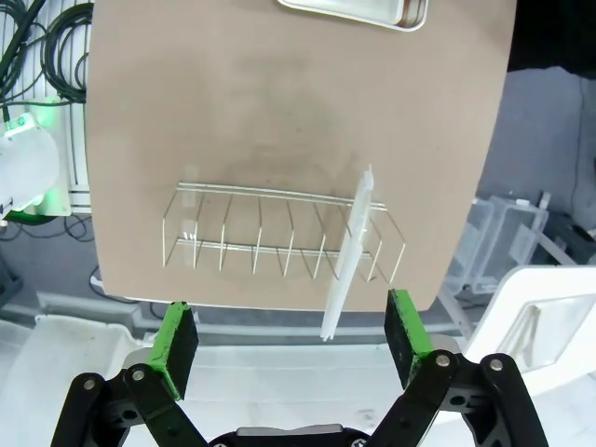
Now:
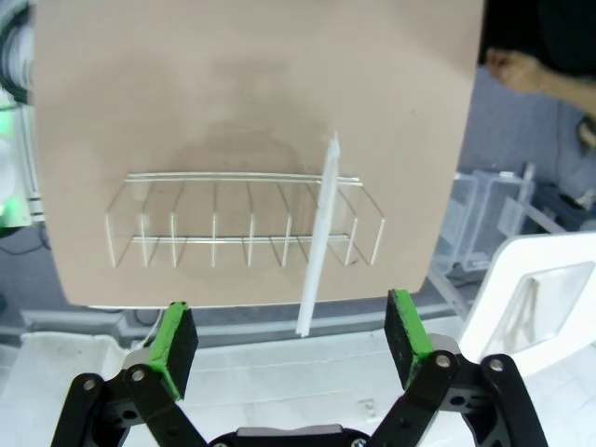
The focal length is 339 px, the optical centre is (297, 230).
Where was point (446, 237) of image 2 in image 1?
[459, 260]
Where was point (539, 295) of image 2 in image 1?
[540, 323]
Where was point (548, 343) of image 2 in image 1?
[546, 369]
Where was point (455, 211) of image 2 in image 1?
[470, 235]
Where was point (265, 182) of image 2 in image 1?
[303, 202]
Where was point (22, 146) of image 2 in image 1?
[69, 141]
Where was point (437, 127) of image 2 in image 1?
[459, 163]
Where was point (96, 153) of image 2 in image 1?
[151, 160]
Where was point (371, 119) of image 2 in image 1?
[401, 153]
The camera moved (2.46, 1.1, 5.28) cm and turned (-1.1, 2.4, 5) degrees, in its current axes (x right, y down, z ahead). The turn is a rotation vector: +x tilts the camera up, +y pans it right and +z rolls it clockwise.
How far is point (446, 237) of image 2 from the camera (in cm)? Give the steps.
In image 1: (459, 260)
Lens distortion: too large to triangulate
Depth ≈ 159.2 cm
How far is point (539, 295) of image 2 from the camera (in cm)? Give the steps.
In image 1: (540, 323)
Lens distortion: too large to triangulate
Depth ≈ 65.8 cm
